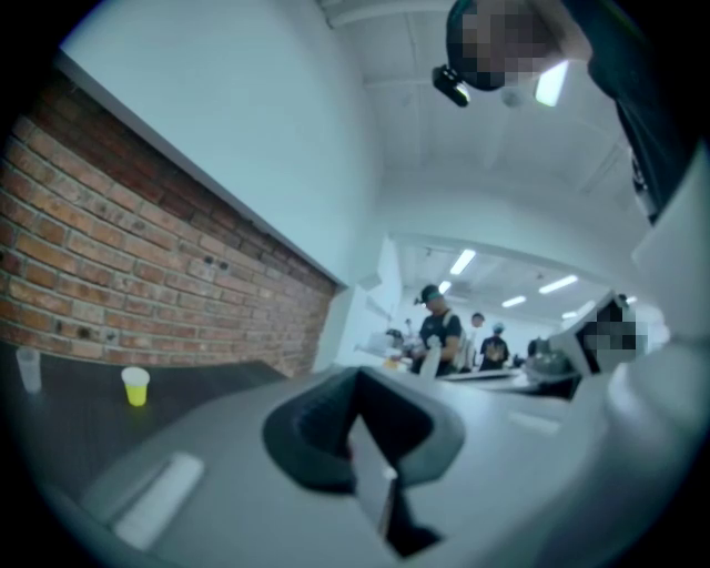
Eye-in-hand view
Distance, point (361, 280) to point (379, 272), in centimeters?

22 cm

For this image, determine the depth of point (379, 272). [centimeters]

164 cm

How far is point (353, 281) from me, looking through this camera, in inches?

61 in

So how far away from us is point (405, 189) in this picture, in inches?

70 in

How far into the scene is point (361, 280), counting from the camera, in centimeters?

155 cm

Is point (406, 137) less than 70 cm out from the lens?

no

